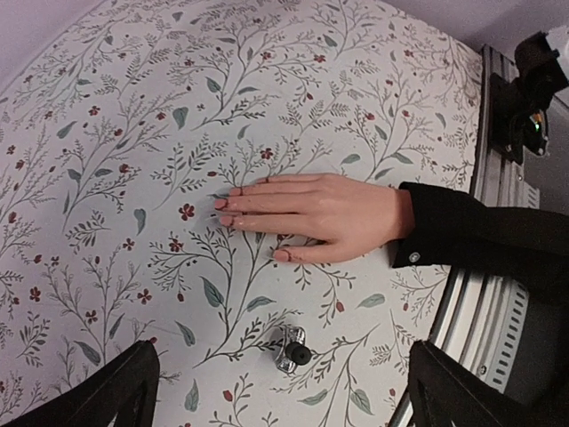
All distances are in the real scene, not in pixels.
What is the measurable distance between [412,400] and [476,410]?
0.041 metres

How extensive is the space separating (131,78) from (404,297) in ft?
1.402

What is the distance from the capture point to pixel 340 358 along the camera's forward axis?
25.4cm

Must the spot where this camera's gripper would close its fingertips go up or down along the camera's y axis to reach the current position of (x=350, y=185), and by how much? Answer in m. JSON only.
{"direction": "up", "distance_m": 0.074}

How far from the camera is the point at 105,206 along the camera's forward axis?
0.284 meters

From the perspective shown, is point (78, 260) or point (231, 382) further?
point (78, 260)

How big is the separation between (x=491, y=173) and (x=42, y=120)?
627 mm

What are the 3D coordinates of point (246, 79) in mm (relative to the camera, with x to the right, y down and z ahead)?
(-45, -165, 361)

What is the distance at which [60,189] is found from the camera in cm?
28.5

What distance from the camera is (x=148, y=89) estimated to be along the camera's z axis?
34.4cm

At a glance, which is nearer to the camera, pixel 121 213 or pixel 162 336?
pixel 162 336

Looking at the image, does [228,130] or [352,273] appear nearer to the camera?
[352,273]

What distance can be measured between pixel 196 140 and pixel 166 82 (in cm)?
10.8

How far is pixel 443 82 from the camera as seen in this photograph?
1.328 ft

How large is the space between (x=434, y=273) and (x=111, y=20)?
61.7 centimetres

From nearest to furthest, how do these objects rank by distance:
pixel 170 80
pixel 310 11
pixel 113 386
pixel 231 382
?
pixel 113 386, pixel 231 382, pixel 170 80, pixel 310 11

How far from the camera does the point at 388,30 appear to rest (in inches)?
17.26

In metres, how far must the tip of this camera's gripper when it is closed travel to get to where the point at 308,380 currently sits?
0.183

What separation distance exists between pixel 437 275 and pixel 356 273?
0.095m

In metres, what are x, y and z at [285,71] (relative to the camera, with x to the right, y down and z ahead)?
(0.005, -0.181, 0.372)

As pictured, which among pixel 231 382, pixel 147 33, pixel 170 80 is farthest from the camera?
pixel 147 33

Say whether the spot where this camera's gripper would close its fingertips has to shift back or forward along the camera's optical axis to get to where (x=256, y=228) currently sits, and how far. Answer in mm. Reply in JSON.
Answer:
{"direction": "forward", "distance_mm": 172}

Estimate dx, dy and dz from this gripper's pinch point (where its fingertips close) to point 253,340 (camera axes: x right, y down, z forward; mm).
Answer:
(-26, 66, 160)

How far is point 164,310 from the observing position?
0.255 meters

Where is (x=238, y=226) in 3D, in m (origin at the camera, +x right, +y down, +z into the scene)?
(-0.038, 0.015, 0.262)

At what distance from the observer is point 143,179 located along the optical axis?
0.299 meters

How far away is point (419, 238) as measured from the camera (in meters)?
0.261
